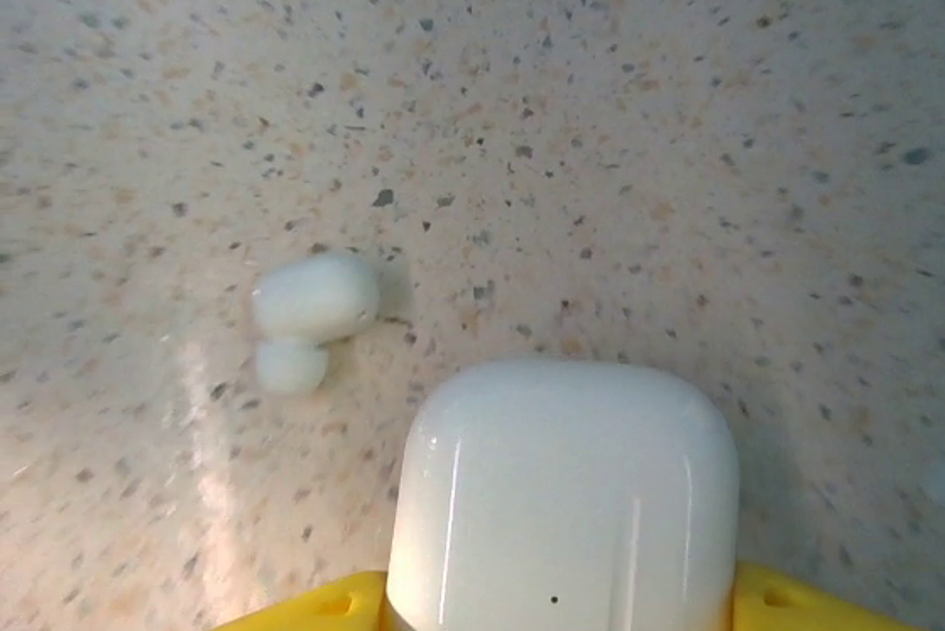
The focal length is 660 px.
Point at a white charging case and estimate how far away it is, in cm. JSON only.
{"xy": [565, 542], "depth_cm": 7.8}
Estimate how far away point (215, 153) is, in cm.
13.0
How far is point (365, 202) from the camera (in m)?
0.13
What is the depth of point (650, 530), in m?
0.08
